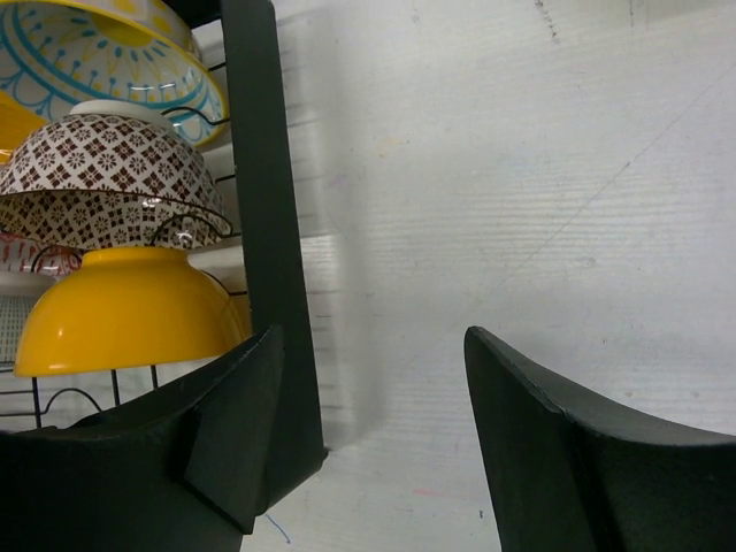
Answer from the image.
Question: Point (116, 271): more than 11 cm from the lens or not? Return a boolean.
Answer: True

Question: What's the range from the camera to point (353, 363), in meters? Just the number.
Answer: 0.270

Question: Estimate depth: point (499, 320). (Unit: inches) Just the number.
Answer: 9.4

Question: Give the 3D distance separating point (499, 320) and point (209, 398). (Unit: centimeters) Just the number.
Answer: 18.0

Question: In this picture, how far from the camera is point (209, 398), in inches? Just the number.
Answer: 3.4

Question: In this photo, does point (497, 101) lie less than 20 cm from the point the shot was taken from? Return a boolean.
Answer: False

